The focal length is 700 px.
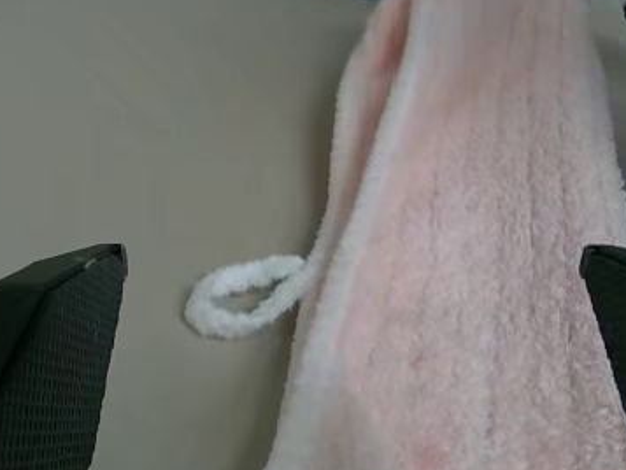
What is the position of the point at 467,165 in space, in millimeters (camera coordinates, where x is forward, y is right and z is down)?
(279, 62, -28)

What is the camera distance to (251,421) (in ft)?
0.611

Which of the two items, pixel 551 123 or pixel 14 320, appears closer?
pixel 14 320

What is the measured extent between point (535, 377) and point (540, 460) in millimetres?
30

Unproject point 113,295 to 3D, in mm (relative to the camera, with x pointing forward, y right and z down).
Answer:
(97, -28, 9)

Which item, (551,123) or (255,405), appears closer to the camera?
(255,405)

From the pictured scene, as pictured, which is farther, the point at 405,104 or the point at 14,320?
the point at 405,104

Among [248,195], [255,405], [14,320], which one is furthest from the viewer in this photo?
[248,195]

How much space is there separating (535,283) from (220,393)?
121 millimetres

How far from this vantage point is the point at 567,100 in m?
0.312

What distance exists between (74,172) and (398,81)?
0.139 meters

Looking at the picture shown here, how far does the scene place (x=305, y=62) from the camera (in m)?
0.374

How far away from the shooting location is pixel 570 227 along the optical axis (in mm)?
263

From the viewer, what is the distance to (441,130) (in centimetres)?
29.0

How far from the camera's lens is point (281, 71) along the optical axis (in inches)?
14.08

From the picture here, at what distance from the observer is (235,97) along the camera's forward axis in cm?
32.4

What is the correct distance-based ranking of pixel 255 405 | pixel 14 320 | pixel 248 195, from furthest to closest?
pixel 248 195, pixel 255 405, pixel 14 320

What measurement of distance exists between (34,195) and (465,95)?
0.609ft

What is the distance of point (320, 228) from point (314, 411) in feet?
0.281

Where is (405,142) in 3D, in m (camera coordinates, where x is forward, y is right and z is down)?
(0.278, 0.037, -0.037)

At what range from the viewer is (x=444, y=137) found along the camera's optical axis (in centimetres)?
28.8

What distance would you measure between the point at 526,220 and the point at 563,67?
10.3cm

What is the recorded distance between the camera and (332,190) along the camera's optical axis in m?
0.268
